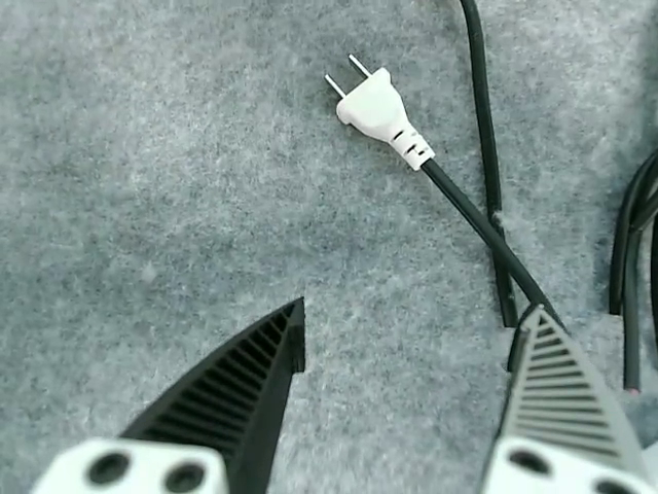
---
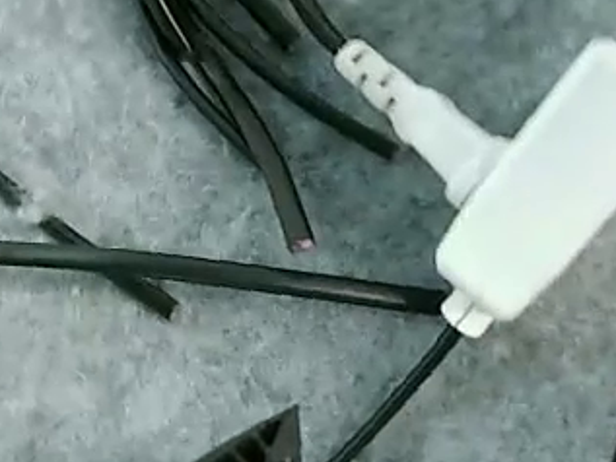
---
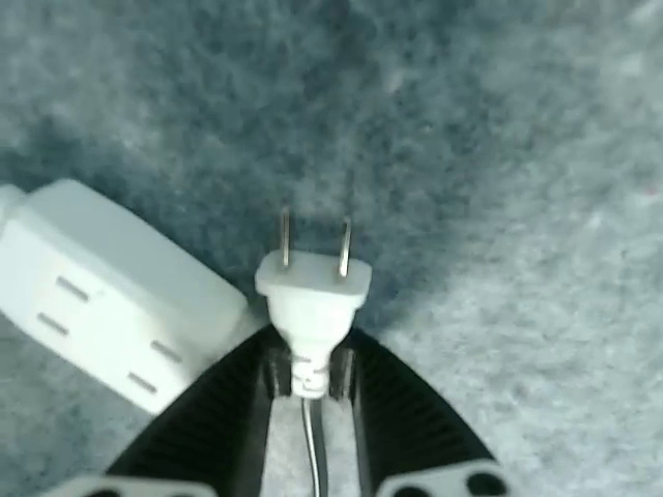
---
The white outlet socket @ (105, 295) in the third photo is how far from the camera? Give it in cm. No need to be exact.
From where the picture was taken, the white outlet socket @ (105, 295) in the third photo is about 9cm away.
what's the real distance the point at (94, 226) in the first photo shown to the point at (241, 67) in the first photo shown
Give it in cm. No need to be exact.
The point at (241, 67) in the first photo shown lies at a distance from the point at (94, 226) in the first photo shown of about 9cm.
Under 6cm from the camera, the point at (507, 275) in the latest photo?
no
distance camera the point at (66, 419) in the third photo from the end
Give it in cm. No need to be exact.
From where the picture was taken, the point at (66, 419) in the third photo from the end is about 17cm away.
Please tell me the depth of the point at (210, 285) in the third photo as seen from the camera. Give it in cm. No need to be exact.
The image puts the point at (210, 285) in the third photo at a depth of 11cm.
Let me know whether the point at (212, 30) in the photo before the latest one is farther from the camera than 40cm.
no
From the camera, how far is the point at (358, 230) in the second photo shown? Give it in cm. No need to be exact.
From the lens, the point at (358, 230) in the second photo shown is about 19cm away.
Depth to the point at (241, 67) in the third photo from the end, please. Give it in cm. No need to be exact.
The point at (241, 67) in the third photo from the end has a depth from the camera of 19cm.
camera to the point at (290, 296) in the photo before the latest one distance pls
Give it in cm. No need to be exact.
Measured from the camera, the point at (290, 296) in the photo before the latest one is 19cm away.
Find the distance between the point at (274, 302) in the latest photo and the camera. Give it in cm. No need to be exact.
The depth at the point at (274, 302) in the latest photo is 10cm.
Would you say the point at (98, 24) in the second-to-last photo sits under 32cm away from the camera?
yes
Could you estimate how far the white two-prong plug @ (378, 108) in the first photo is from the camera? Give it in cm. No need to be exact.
From where the picture was taken, the white two-prong plug @ (378, 108) in the first photo is about 17cm away.
